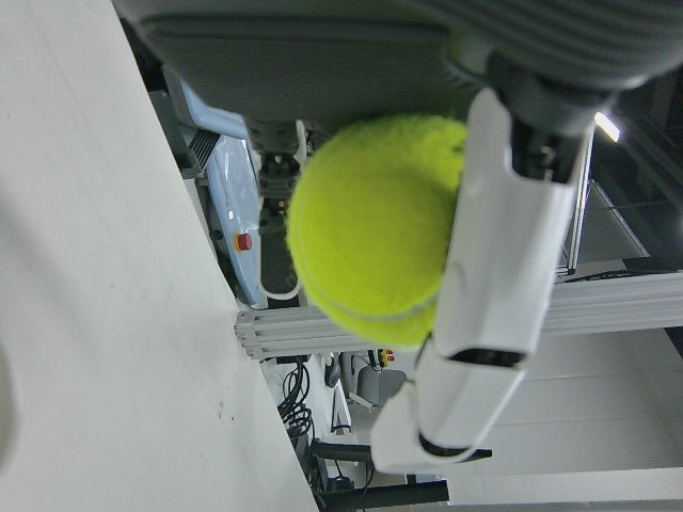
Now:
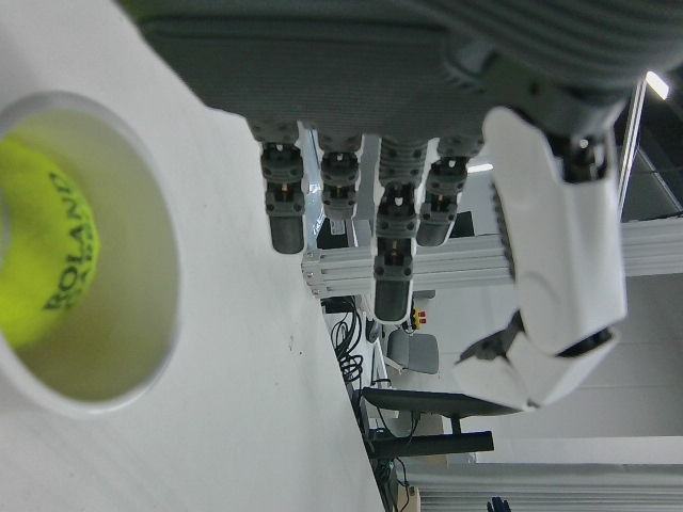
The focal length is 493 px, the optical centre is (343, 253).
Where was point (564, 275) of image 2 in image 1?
moved
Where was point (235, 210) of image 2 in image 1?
[151, 284]
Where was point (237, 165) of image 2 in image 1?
[155, 238]
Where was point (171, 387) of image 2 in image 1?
[59, 484]
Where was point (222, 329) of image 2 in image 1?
[129, 410]
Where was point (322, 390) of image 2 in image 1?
[261, 453]
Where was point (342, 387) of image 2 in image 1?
[286, 445]
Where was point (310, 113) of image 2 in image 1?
on the gripper
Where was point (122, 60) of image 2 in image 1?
[10, 155]
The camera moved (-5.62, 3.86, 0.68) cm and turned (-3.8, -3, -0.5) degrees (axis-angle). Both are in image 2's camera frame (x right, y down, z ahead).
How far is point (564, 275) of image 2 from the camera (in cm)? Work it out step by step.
Same point in image 1: it moved, so can't triangulate
Estimated depth ≈ 8.5 cm
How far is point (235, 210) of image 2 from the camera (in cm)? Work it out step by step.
Same point in image 1: (151, 284)
Lens distortion: small
With the camera's turn undone = (151, 284) rotated by (3.8, 3, 0.5) degrees = (180, 249)
Parallax in x = 180 − 235 = -55 px
Pixels from centre = 180 − 343 = -163 px
Depth = (focal length × move right − pixels from centre × move ahead) ÷ parallax = (493 × (-5.62) − (-163) × 0.68) ÷ (-55) = (-2770.66 − (-110.84)) ÷ (-55) = -2659.82 ÷ (-55) = 48.4 cm
